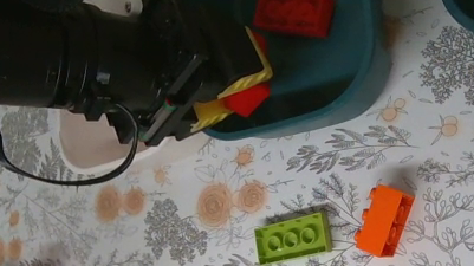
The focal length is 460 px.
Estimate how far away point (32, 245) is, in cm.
55.8
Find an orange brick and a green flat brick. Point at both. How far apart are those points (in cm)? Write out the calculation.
Orange brick: at (385, 220), depth ≈ 31.6 cm
Green flat brick: at (293, 237), depth ≈ 37.7 cm
Difference across the image ≈ 6.6 cm
Depth difference = 37.7 - 31.6 = 6.1 cm
Distance = √(difference across the image² + depth difference²) = √(6.6² + 6.1²) = 9.0 cm
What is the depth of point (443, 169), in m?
0.333
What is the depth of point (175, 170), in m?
0.457
